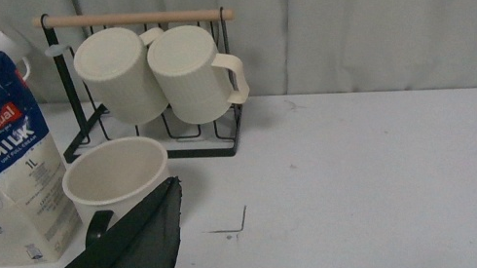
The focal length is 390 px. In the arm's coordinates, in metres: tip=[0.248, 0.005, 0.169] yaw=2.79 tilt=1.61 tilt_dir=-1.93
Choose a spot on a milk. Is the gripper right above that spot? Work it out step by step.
Milk: pixel (18, 167)
Going straight down, the gripper lands: below the image
Offset right in the image ≈ -0.252 m
Offset up in the image ≈ 0.189 m
Image right, in the arm's axes = (cos(yaw), sin(yaw)) = (cos(2.79), sin(2.79)) = (-0.939, 0.344)
Image up, in the arm's axes = (-sin(yaw), cos(yaw)) = (-0.344, -0.939)
Move = offset right × image right + offset up × image up = -0.252 × (-0.939, 0.344) + 0.189 × (-0.344, -0.939) = (0.172, -0.264) m
Goal = tip + move = (0.248, 0.005) + (0.172, -0.264) = (0.420, -0.259) m
Distance to move = √(0.172² + (-0.264)²) = 0.315 m
Lined up (within 0.02 m)? 0.315 ≥ 0.02, so no
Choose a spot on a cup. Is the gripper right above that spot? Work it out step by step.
Cup: pixel (116, 176)
Going straight down, the gripper lands: below the image
Offset right in the image ≈ -0.204 m
Offset up in the image ≈ 0.247 m
Image right, in the arm's axes = (cos(yaw), sin(yaw)) = (cos(2.79), sin(2.79)) = (-0.939, 0.344)
Image up, in the arm's axes = (-sin(yaw), cos(yaw)) = (-0.344, -0.939)
Move = offset right × image right + offset up × image up = -0.204 × (-0.939, 0.344) + 0.247 × (-0.344, -0.939) = (0.107, -0.302) m
Goal = tip + move = (0.248, 0.005) + (0.107, -0.302) = (0.355, -0.297) m
Distance to move = √(0.107² + (-0.302)²) = 0.320 m
Lined up (within 0.02 m)? 0.320 ≥ 0.02, so no
